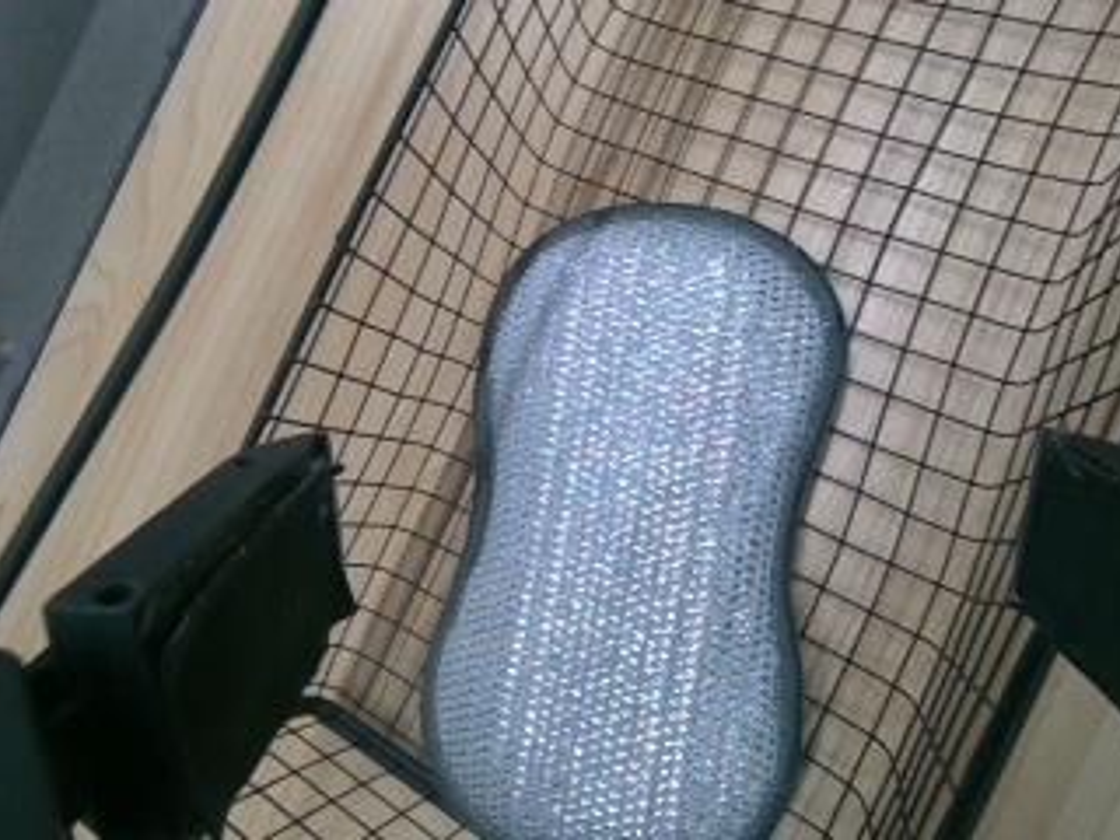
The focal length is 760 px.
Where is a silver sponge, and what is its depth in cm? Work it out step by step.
Pixel: (614, 708)
Opposite edges: (473, 507), (789, 544)
Apparent size = sqrt((789 - 473)^2 + (544 - 507)^2) = 318 px
Actual size ≈ 8.5 cm
Distance from the camera = focal length * actual size / apparent size = 760 * 8.5 / 318 = 20.3 cm
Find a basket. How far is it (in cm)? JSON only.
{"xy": [1009, 152], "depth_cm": 19.7}
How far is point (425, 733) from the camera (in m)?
0.20
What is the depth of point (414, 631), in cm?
23.3
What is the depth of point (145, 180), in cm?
30.0
